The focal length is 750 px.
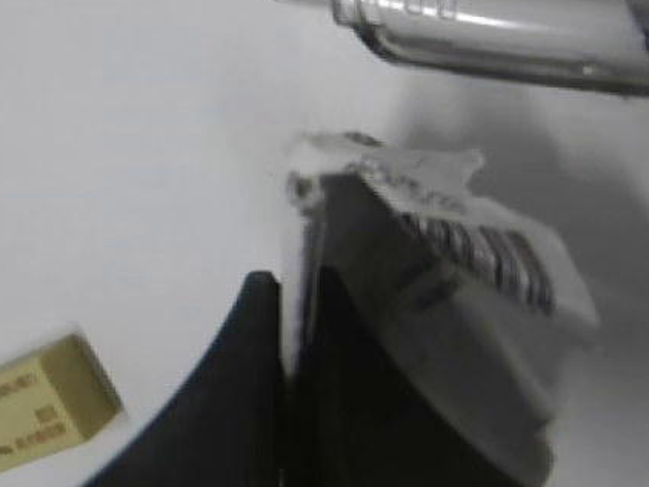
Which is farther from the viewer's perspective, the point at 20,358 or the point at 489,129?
the point at 20,358

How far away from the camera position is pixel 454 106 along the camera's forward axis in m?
0.121

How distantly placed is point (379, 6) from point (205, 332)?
76 millimetres

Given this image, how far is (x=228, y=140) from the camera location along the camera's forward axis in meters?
0.137

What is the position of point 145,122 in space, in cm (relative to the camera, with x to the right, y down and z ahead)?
(-3.4, -2.3, 14.1)

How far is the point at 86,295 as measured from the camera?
16.1 centimetres

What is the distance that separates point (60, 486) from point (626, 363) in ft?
0.430

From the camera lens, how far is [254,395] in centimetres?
8.4

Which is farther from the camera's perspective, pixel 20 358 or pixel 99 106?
pixel 20 358

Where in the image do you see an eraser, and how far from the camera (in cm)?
(36,403), 16.1 cm

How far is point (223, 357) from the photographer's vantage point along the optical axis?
92 mm

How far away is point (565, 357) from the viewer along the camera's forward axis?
131 millimetres

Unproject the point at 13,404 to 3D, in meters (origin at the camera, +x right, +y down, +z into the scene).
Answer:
(-0.066, 0.034, 0.164)

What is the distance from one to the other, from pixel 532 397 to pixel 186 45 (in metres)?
0.087

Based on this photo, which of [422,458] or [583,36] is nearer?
[422,458]

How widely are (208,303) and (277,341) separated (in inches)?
2.28

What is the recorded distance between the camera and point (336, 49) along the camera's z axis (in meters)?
0.124

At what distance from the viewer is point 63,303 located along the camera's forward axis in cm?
16.4
